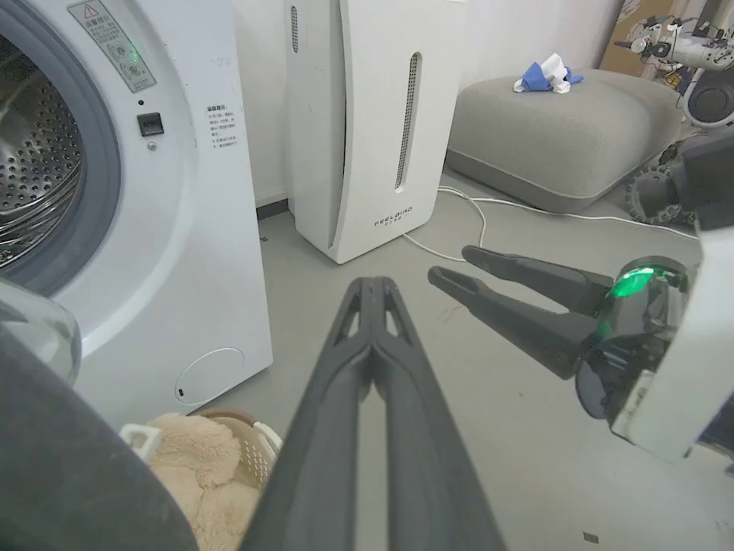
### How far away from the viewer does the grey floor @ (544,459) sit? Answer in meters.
Estimated at 0.629m.

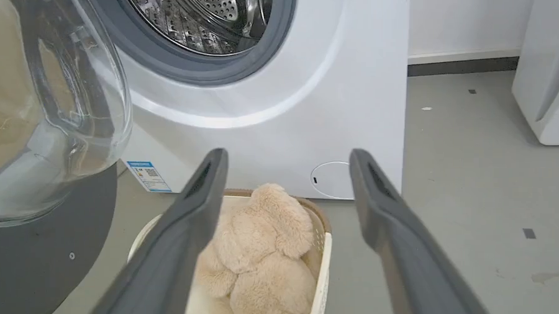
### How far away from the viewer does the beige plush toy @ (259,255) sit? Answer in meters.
Estimated at 0.471m.

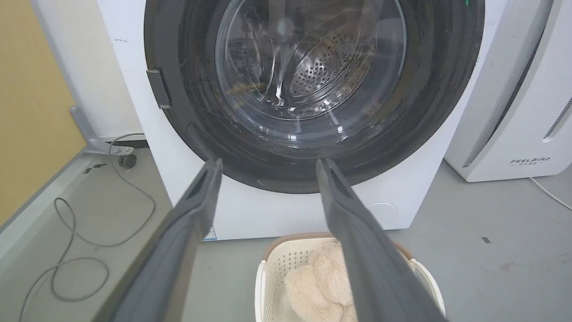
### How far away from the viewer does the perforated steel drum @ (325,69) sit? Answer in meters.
Estimated at 0.449m.

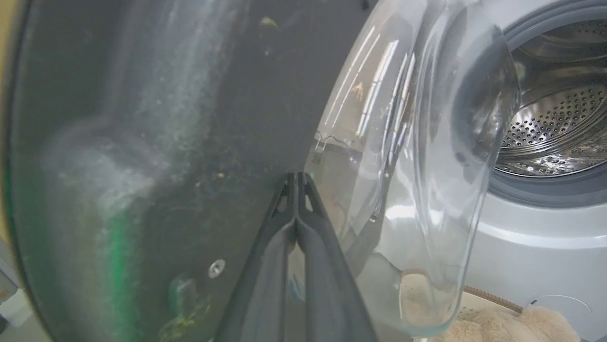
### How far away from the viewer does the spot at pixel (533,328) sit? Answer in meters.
Estimated at 0.402m.

